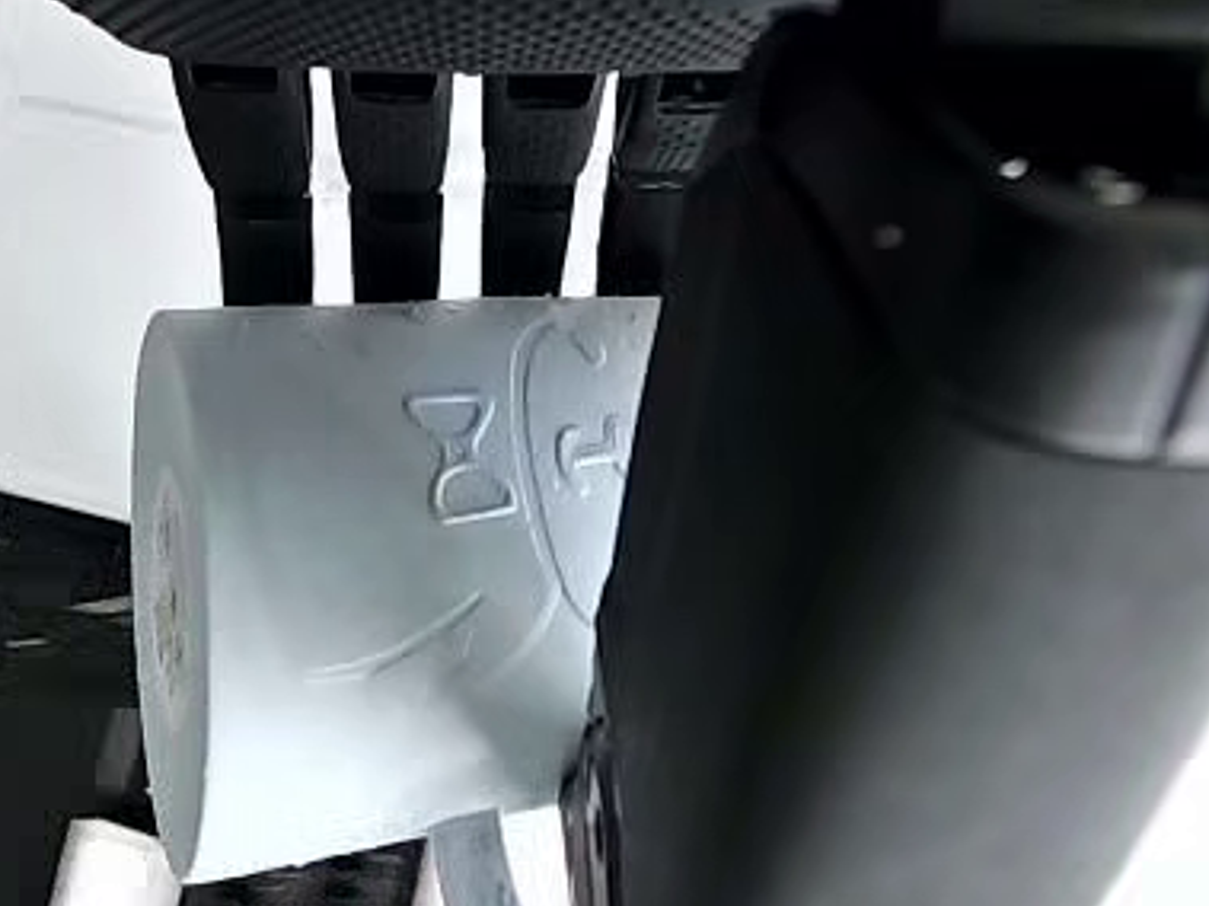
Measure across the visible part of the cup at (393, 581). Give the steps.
Physical size: about 6.5 cm
Opposite edges: (393, 307), (393, 843)
Size in pixels = 843 - 307 = 536 px
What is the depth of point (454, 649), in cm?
10.4
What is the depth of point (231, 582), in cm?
10.2
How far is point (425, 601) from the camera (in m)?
0.105
